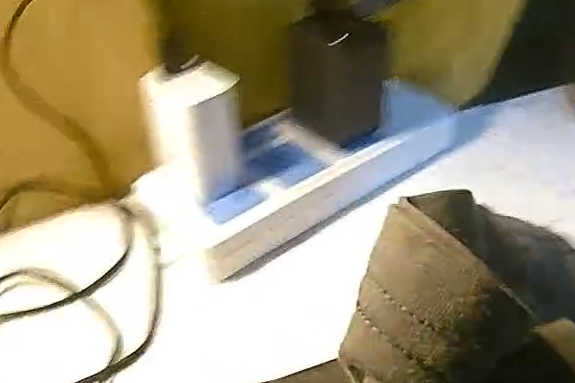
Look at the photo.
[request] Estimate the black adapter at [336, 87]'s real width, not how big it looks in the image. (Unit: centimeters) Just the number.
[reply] 5.2
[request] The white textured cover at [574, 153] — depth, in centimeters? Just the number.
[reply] 37.0
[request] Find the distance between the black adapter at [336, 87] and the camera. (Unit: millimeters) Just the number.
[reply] 279
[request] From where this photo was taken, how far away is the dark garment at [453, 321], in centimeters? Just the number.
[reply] 9.5
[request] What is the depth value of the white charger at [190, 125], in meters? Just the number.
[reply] 0.242
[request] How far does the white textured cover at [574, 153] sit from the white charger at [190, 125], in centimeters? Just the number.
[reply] 25.4
